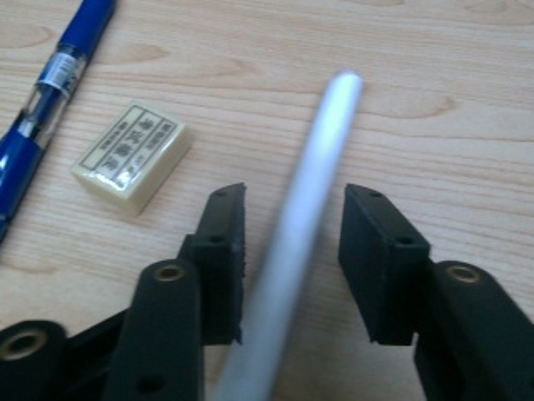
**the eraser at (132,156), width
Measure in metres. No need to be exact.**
0.02 metres

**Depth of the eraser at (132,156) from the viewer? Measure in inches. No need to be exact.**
4 inches

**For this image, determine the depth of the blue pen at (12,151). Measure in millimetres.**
114 millimetres

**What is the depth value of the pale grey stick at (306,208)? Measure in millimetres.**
112 millimetres

